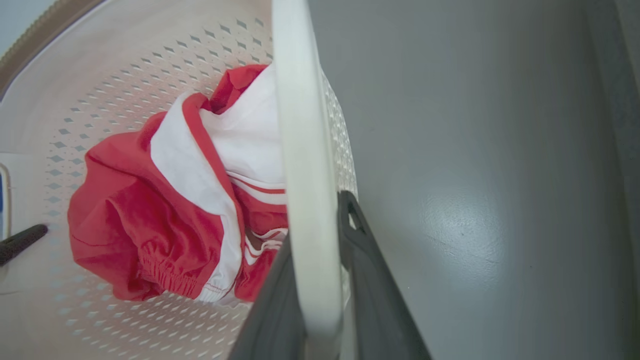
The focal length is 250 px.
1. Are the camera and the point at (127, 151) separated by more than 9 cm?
Yes
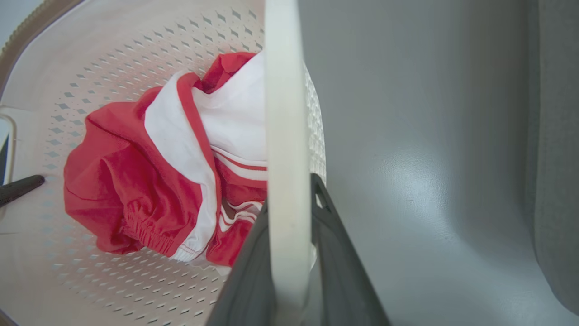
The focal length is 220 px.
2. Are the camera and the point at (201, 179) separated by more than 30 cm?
No
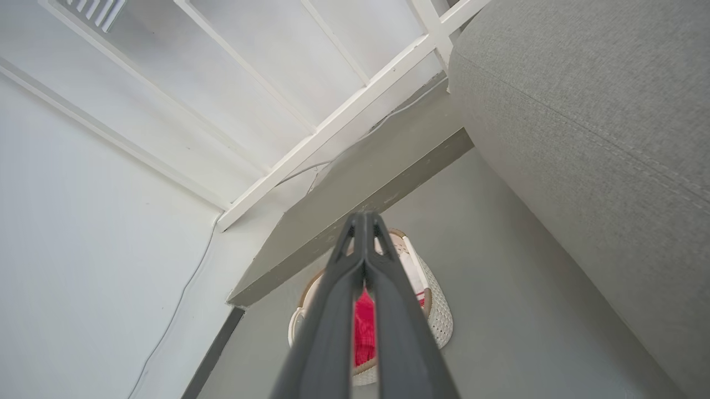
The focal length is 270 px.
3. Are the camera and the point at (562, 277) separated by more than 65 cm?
No
